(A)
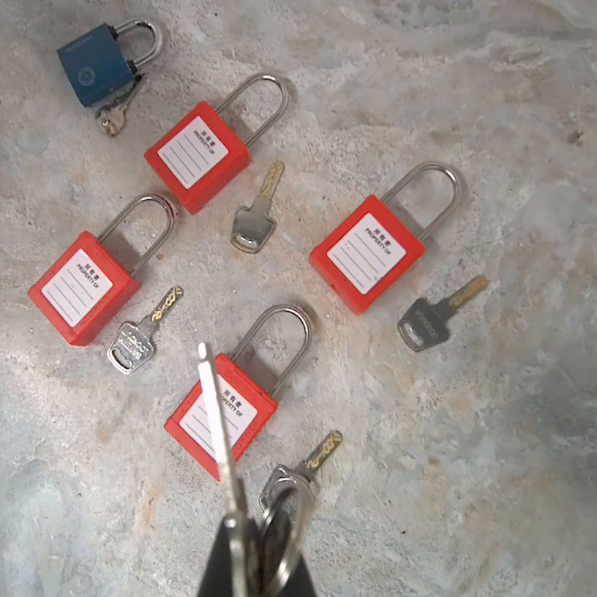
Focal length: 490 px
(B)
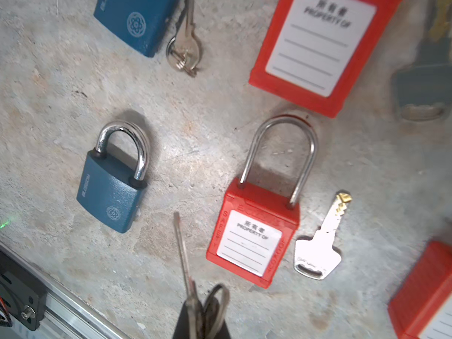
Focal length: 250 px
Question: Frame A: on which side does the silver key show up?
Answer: left

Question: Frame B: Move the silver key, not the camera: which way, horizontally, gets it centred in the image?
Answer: left

